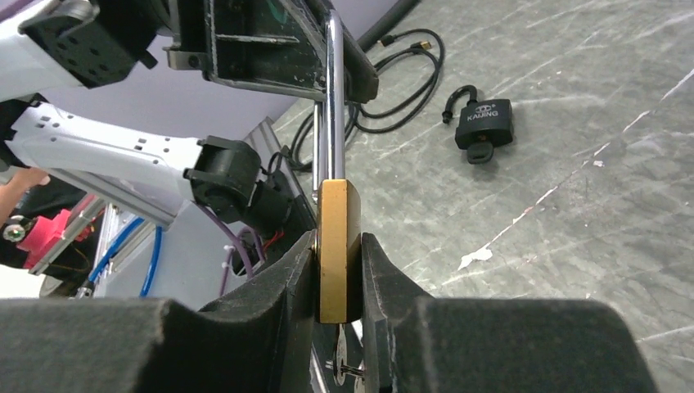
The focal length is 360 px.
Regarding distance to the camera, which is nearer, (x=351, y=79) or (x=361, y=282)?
(x=361, y=282)

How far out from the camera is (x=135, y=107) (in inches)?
25.02

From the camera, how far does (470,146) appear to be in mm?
371

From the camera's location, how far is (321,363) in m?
0.357

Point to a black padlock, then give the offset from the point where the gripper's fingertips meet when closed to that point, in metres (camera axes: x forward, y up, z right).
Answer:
(484, 123), offset (0.217, 0.093, 0.142)

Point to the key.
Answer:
(342, 368)

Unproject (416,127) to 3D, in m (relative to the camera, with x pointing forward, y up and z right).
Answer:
(0.465, 0.088, 0.083)

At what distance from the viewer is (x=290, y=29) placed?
0.166 metres

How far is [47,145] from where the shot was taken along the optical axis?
15.18 inches

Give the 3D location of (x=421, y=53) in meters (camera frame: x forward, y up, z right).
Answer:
(0.546, 0.218, 0.106)

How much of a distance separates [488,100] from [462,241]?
15.9cm

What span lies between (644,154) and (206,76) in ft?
1.103

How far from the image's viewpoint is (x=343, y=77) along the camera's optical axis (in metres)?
0.146

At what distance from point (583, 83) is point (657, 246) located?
0.182 m

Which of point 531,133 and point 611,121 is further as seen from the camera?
point 531,133

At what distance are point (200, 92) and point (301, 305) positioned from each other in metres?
0.666

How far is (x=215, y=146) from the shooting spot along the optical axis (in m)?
0.424

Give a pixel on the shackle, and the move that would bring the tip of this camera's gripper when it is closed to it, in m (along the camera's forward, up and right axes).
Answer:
(334, 98), offset (-0.012, 0.056, -0.002)

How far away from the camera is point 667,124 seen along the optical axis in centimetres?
29.1

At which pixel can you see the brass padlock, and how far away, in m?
(338, 209), 0.115 m

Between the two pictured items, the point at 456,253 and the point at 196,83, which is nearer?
the point at 456,253
